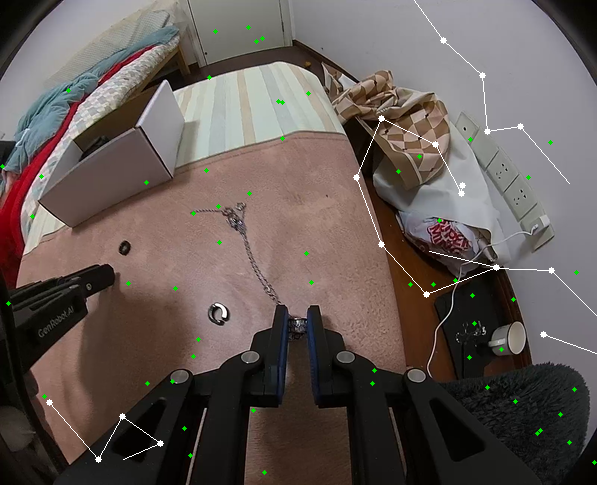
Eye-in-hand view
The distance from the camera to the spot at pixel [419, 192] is 0.538 m.
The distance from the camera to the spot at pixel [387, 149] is 0.486 m.
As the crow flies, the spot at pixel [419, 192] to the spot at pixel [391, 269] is 0.227 m.
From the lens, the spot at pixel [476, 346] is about 0.455 m away.
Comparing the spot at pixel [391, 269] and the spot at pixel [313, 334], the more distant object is the spot at pixel [391, 269].
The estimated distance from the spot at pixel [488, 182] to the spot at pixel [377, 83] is 0.435 m.
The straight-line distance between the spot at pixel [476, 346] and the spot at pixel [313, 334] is 0.652 m.
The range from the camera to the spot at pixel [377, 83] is 0.509 m.
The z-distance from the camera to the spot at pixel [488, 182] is 0.467 m.
